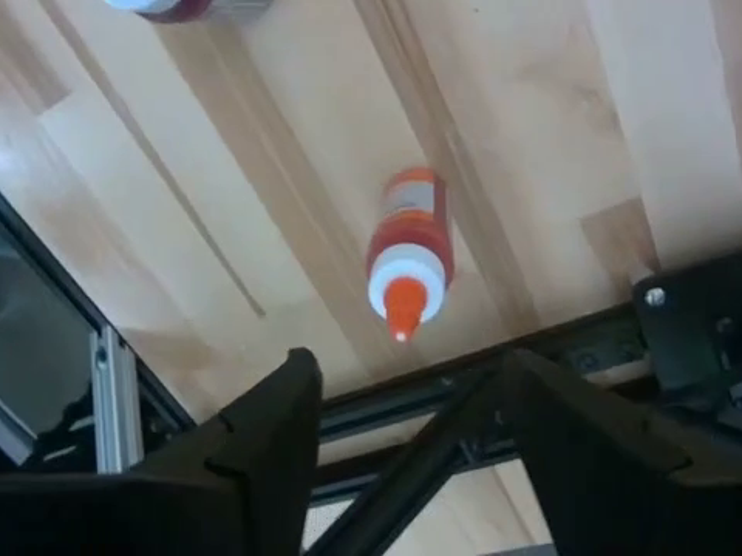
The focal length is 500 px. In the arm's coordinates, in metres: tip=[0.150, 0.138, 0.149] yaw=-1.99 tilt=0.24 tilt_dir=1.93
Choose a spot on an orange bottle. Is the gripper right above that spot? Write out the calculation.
Orange bottle: pixel (405, 252)
Spot straight below the gripper: (446, 154)
Offset right in the image ≈ -0.010 m
Offset up in the image ≈ -0.011 m
Image right, in the arm's axes = (cos(yaw), sin(yaw)) = (cos(-1.99), sin(-1.99)) = (-0.407, -0.913)
Image up, in the arm's axes = (-sin(yaw), cos(yaw)) = (0.913, -0.407)
Move = offset right × image right + offset up × image up = -0.010 × (-0.407, -0.913) + (-0.011) × (0.913, -0.407) = (-0.006, 0.014) m
Goal = tip + move = (0.150, 0.138) + (-0.006, 0.014) = (0.144, 0.152) m
Distance to move = √((-0.006)² + 0.014²) = 0.015 m
Lined up (within 0.02 m)? 0.015 < 0.02, so yes
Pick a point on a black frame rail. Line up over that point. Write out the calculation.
Black frame rail: pixel (736, 309)
Spot straight below the gripper: (446, 154)
Offset right in the image ≈ 0.146 m
Offset up in the image ≈ -0.062 m
Image right, in the arm's axes = (cos(yaw), sin(yaw)) = (cos(-1.99), sin(-1.99)) = (-0.407, -0.913)
Image up, in the arm's axes = (-sin(yaw), cos(yaw)) = (0.913, -0.407)
Move = offset right × image right + offset up × image up = 0.146 × (-0.407, -0.913) + (-0.062) × (0.913, -0.407) = (-0.116, -0.108) m
Goal = tip + move = (0.150, 0.138) + (-0.116, -0.108) = (0.034, 0.030) m
Distance to move = √((-0.116)² + (-0.108)²) = 0.158 m
Lined up to begin with (within 0.02 m)? 0.158 ≥ 0.02, so no
